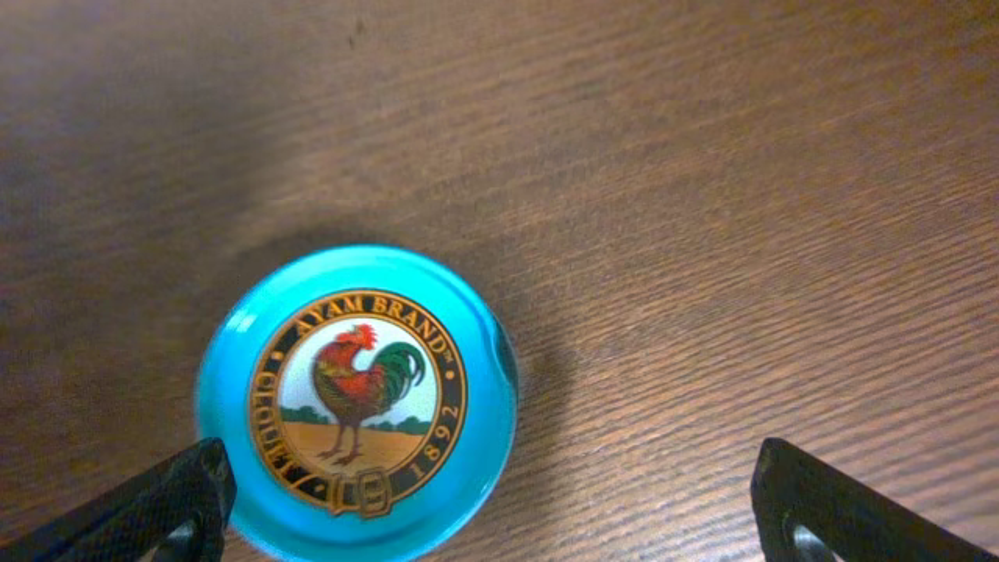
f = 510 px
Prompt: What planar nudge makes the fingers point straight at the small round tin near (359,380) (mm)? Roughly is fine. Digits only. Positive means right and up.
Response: (-31, 1)

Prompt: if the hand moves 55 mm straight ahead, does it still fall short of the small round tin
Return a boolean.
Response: False

